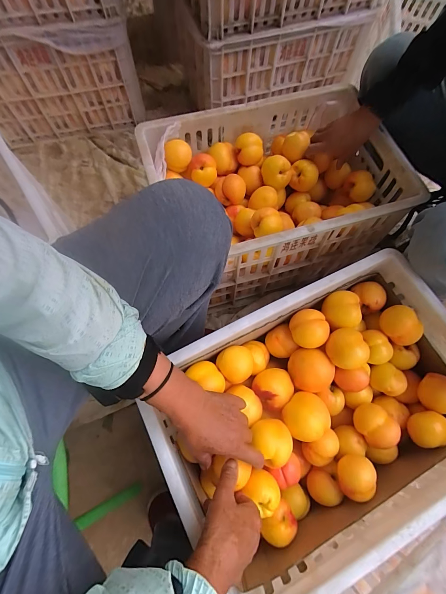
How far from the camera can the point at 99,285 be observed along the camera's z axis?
0.296 m

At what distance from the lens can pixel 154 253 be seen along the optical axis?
0.301 metres

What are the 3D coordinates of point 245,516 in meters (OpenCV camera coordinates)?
(0.027, 0.258, 0.327)

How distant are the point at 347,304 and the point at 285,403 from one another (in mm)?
204

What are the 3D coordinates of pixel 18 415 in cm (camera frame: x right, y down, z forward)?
(-20.7, 12.1, 28.6)

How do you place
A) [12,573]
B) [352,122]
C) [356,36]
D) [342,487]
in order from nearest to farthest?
[12,573] < [342,487] < [352,122] < [356,36]

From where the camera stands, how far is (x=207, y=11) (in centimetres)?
60.1

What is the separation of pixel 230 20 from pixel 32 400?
875mm

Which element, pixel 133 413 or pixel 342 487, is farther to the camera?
pixel 133 413

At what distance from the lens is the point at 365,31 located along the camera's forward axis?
0.838 metres

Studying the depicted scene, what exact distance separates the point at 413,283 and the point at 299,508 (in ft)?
1.412

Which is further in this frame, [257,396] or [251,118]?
[251,118]

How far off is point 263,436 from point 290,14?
3.132 feet

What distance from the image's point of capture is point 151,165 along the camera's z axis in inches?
21.15

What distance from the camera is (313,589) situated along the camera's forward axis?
13.24 inches

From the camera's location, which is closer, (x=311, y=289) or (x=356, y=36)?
(x=311, y=289)

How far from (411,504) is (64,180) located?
110.6 centimetres

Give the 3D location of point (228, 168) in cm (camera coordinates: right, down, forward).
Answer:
(1.3, -30.3, 66.9)

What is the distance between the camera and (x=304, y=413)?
0.456 metres

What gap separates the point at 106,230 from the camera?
304 millimetres

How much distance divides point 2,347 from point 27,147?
89.2 centimetres

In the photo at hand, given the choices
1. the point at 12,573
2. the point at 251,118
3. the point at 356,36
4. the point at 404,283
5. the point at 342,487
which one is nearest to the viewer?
the point at 12,573

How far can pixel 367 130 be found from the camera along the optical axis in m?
0.565
